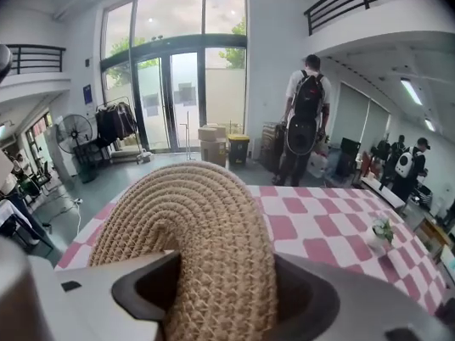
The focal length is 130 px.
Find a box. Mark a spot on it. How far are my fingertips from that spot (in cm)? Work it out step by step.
Where the fingertips would meet: pixel (215, 250), depth ≈ 10.7 cm
Box: pixel (213, 150), depth ≈ 233.5 cm
Ahead = object depth - fingertip depth = 233.5 - 10.7 = 222.8 cm
Right of the fingertips ≈ -17.3 cm
Down from the fingertips ≈ -79.8 cm
Distance = √(ahead² + right² + down²) = √(222.8² + (-17.3)² + (-79.8)²) = 237.3 cm
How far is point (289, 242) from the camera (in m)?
0.276
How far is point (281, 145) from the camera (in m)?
1.948
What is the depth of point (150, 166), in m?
2.487
